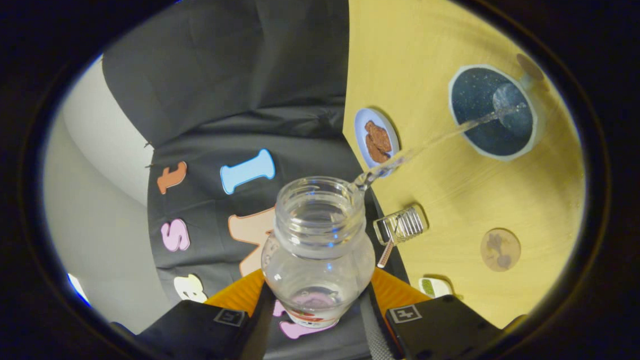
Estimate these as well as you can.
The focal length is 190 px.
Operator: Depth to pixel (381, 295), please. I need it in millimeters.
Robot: Roughly 85 mm.
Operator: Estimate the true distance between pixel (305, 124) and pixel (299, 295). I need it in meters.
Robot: My estimate is 0.992 m.
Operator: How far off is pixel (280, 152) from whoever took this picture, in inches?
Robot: Somewhere near 36.0 in.
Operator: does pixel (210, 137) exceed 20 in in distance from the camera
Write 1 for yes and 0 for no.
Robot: 1
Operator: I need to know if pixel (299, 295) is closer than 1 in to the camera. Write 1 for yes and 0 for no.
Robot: 0
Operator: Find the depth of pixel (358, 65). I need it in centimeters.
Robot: 38.3 cm or so.
